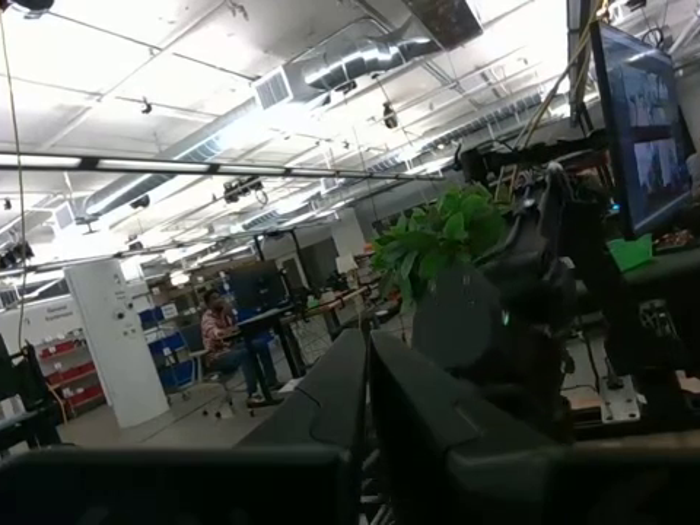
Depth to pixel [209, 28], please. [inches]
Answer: 127.1 in
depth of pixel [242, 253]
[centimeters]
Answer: 542.6 cm
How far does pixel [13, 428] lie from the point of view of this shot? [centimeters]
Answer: 267.6 cm
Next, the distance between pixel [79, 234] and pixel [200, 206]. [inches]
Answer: 51.1 in
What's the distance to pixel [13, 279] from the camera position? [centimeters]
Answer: 464.8 cm
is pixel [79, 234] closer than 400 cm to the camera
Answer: no
